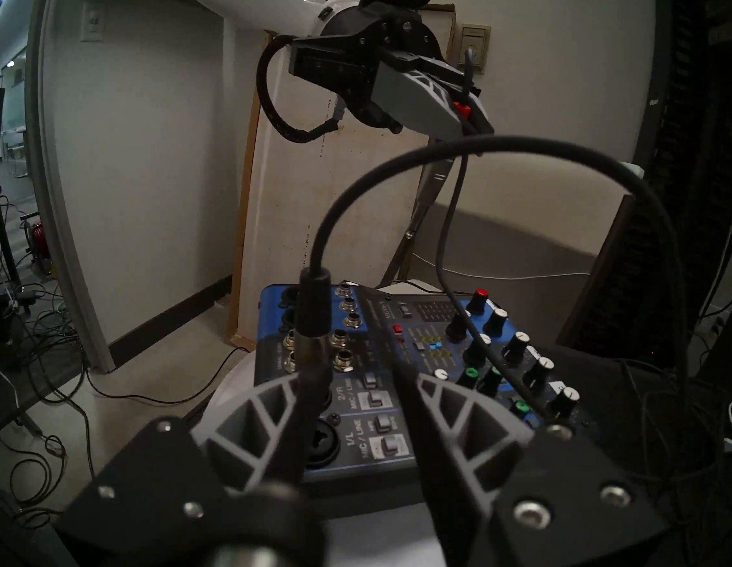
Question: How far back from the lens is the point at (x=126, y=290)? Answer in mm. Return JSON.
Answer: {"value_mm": 1008}

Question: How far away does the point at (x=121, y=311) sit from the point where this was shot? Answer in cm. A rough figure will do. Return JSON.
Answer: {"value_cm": 101}

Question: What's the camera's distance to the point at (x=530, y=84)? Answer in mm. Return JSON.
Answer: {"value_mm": 833}

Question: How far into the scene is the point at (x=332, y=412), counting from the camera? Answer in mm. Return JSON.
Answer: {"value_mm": 138}

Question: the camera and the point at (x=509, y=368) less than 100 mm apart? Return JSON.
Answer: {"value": false}

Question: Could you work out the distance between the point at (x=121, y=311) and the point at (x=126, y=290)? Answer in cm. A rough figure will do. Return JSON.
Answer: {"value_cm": 8}

